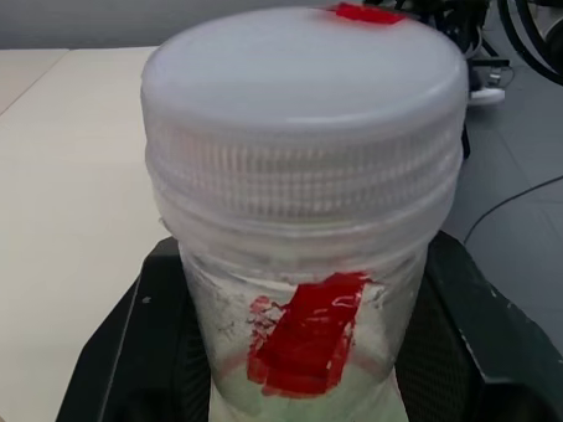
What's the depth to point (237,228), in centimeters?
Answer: 5 centimeters
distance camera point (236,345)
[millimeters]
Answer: 64 millimeters
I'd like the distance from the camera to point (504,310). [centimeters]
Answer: 6 centimeters
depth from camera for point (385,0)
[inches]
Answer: 6 inches
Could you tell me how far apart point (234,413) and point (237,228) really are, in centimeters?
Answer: 4 centimeters
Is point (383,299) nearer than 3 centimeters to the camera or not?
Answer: no
